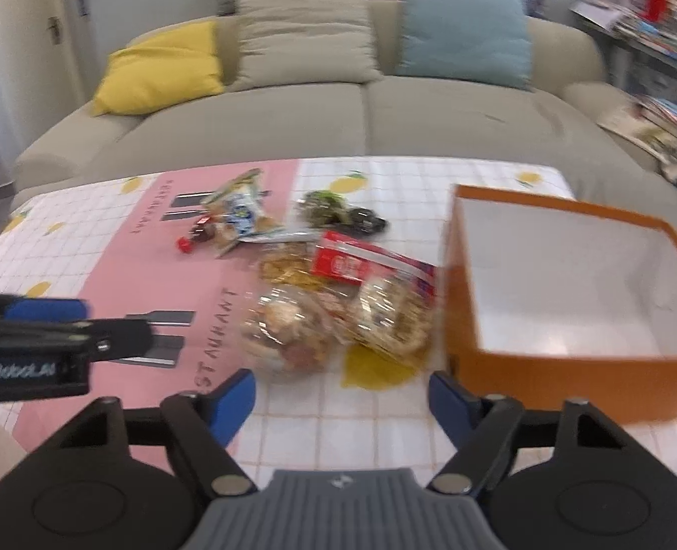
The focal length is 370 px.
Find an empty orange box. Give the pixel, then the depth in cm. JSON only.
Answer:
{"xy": [585, 386], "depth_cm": 23.7}

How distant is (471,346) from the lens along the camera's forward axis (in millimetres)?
236

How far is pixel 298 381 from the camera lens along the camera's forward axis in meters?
0.352

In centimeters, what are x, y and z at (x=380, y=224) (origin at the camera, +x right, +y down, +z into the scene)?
(5.6, -6.8, 50.2)

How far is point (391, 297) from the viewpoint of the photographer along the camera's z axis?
1.224ft

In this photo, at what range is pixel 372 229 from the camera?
49.4cm

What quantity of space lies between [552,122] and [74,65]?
3285 millimetres

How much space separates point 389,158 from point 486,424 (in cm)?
65.6

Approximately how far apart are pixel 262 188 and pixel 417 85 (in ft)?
2.176

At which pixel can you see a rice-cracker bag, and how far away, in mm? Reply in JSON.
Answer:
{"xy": [392, 313], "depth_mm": 363}

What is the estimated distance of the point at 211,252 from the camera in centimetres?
50.1

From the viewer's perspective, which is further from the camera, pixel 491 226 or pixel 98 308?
pixel 98 308

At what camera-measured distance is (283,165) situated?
0.676 m

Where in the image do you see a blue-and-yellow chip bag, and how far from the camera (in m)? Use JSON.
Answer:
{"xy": [241, 213], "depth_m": 0.481}

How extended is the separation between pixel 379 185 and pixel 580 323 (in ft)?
1.235

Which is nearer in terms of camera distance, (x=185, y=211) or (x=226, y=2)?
(x=185, y=211)

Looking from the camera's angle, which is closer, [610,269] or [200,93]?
[610,269]

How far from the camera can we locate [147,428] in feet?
0.258

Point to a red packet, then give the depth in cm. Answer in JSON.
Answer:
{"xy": [349, 263], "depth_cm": 41.2}

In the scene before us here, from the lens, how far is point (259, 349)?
1.083 ft

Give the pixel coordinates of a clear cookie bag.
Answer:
[289, 331]

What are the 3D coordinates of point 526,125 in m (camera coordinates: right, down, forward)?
(0.452, -0.366, 0.777)
